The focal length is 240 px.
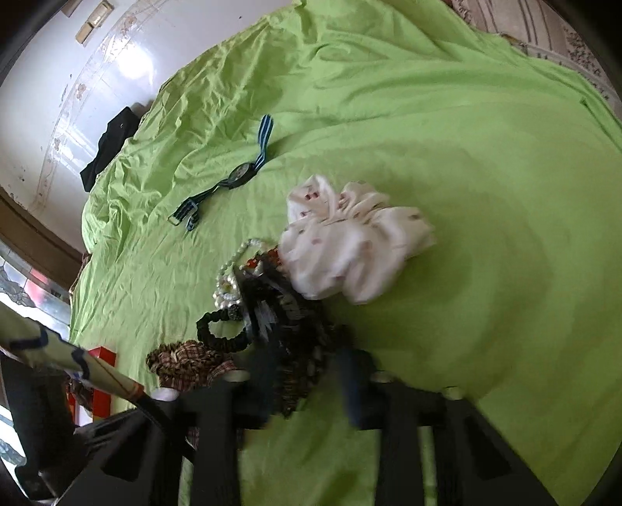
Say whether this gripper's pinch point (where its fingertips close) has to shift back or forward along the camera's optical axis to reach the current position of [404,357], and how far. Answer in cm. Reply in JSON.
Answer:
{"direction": "back", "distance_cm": 2.8}

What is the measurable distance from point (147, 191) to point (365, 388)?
20.85 inches

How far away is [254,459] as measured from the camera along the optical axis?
11.2 cm

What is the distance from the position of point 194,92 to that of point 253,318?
408 millimetres

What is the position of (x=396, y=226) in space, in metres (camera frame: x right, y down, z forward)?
(0.039, -0.018, 0.098)

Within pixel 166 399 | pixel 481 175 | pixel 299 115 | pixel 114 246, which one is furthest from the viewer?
pixel 114 246

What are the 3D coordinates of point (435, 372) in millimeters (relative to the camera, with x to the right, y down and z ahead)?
(57, 46, 88)

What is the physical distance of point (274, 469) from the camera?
103 millimetres

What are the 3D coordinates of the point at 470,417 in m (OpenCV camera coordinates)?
(0.055, 0.050, 0.054)

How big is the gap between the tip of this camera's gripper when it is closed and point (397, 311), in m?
0.049

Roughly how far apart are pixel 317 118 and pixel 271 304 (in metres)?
0.235

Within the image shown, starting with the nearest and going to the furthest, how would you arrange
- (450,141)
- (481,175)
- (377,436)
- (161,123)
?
(377,436), (481,175), (450,141), (161,123)

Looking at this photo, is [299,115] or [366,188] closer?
[366,188]

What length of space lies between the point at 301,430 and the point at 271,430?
0.021 metres

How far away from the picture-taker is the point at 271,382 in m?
0.079

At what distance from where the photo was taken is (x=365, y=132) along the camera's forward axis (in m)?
0.194

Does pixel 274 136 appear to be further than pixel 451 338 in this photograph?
Yes

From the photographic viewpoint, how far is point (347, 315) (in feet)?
0.420

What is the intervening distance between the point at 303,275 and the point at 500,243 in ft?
0.349

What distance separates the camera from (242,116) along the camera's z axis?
30.7cm

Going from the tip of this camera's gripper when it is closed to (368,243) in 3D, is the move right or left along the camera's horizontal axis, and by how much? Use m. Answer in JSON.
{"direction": "right", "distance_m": 0.024}

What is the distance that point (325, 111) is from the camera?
0.231 metres

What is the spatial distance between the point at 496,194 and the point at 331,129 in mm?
181

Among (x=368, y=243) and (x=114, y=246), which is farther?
(x=114, y=246)

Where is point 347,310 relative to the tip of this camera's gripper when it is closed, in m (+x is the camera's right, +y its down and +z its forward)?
(0.021, -0.013, 0.000)

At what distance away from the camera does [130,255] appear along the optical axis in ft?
1.366

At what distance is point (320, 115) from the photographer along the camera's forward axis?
24.0cm
